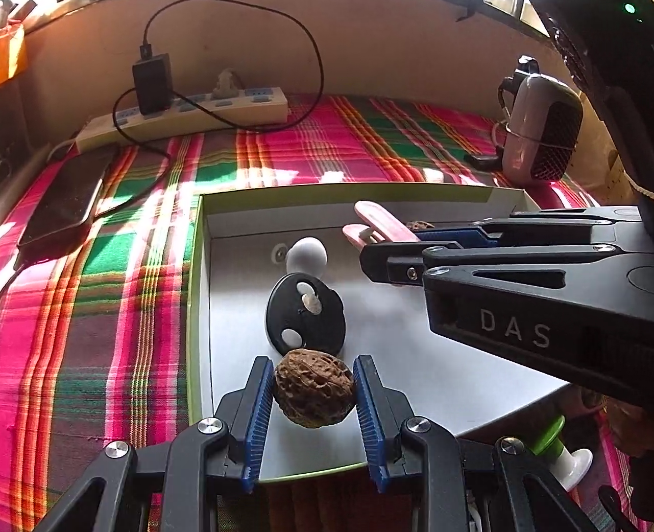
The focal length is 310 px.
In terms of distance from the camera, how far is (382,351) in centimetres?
15.0

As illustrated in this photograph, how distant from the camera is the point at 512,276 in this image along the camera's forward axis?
0.243ft

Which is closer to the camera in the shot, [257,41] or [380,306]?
[380,306]

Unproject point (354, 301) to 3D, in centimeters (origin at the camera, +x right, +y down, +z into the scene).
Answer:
(1.5, 1.9, 16.9)

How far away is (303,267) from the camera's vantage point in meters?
0.156

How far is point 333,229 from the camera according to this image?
203 mm

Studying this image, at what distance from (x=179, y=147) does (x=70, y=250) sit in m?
0.156

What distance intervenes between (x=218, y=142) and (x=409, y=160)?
19.1 cm

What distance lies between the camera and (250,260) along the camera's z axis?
0.180 metres

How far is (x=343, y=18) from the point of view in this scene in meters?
0.342

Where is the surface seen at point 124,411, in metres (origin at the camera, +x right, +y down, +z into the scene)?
(-0.094, 0.067, 0.113)

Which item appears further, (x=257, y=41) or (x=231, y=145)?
(x=257, y=41)

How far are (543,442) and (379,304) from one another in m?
0.112

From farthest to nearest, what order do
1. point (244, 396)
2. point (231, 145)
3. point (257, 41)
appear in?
point (257, 41) → point (231, 145) → point (244, 396)

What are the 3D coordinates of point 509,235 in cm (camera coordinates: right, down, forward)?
(8.2, -1.4, 12.4)

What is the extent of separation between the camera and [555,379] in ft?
0.475

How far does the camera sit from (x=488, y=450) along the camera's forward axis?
0.067 m

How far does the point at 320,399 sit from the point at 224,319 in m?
0.075

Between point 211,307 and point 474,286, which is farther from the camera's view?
point 211,307

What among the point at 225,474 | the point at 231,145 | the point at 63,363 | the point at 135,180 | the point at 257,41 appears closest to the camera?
the point at 225,474

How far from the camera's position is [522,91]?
238 mm

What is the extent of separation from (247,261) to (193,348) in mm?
79

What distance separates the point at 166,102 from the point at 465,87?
18.50 inches
